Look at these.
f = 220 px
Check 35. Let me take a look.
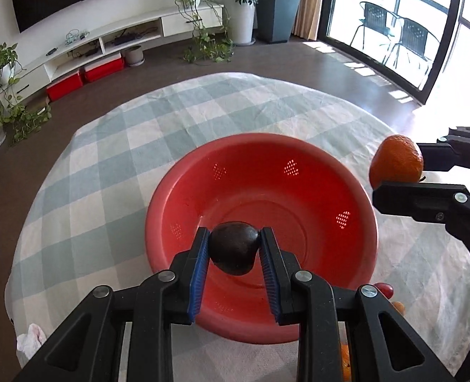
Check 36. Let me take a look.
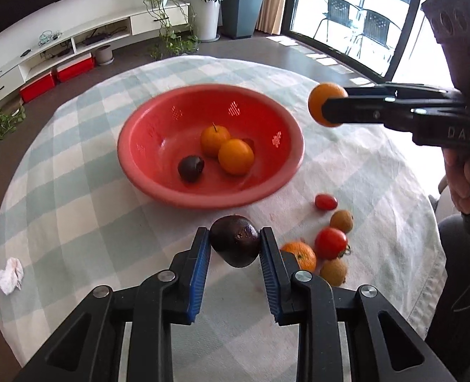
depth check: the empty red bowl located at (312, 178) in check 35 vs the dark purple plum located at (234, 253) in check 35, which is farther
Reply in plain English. The empty red bowl, I'd say.
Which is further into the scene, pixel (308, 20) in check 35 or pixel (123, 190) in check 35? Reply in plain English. My answer is pixel (308, 20) in check 35.
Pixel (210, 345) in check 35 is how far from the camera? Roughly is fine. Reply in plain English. Somewhere near 17 centimeters.
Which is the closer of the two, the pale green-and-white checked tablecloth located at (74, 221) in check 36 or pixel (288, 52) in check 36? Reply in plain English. The nearer one is the pale green-and-white checked tablecloth located at (74, 221) in check 36.
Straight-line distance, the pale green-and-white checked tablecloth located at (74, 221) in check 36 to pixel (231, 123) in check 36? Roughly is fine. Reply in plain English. My estimate is 25 centimeters.
